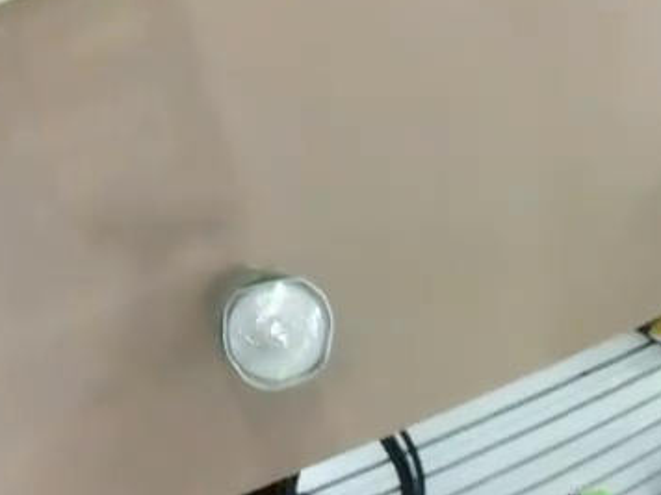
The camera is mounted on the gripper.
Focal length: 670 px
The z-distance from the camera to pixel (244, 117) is 42.6 cm.
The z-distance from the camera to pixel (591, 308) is 52.1 cm.
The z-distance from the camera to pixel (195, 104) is 41.6 cm.
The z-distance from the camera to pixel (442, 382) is 47.8 cm.
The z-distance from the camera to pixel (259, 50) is 42.8 cm.
